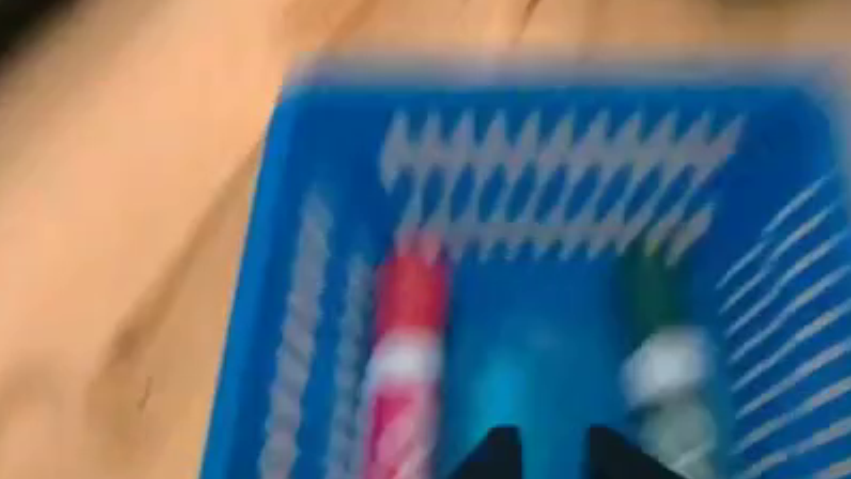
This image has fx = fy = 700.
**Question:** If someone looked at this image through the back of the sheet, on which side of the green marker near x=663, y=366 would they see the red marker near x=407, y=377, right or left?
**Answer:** right

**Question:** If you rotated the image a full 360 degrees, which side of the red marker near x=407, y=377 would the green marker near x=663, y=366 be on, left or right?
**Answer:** right

